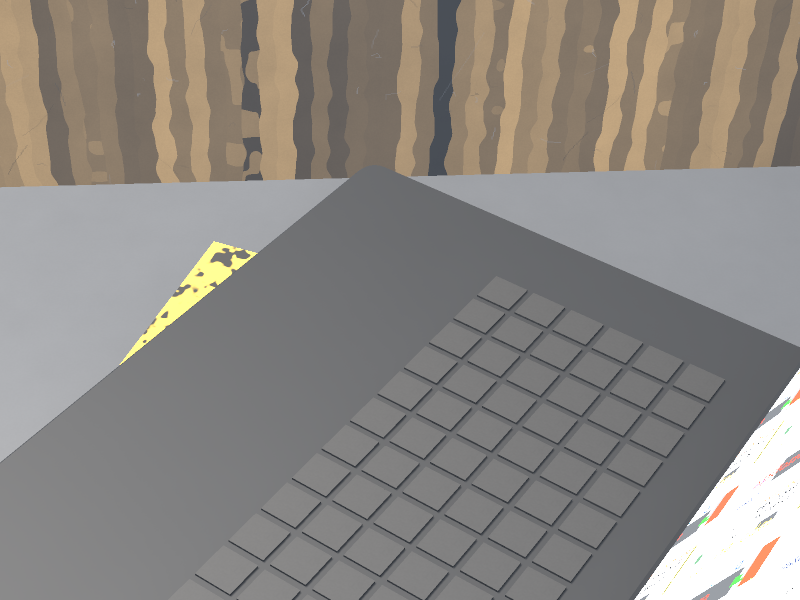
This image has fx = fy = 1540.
Operator: The spot at pixel (634, 395) is how far from the camera? Answer in inches.
Robot: 24.6 inches
Operator: Along the viewing direction, how far away is the spot at pixel (77, 559)? Answer in inches.
Robot: 21.7 inches
Operator: camera to the spot at pixel (419, 476) distance pls
Answer in inches.
Robot: 23.1 inches
Operator: Depth-wise, how much farther is the spot at pixel (631, 109) than the spot at pixel (298, 459)? Answer in inches.
Robot: 9.7 inches
Operator: Please tell me the depth of the spot at pixel (486, 32) as seen from the camera. Answer in inches.
Robot: 31.4 inches
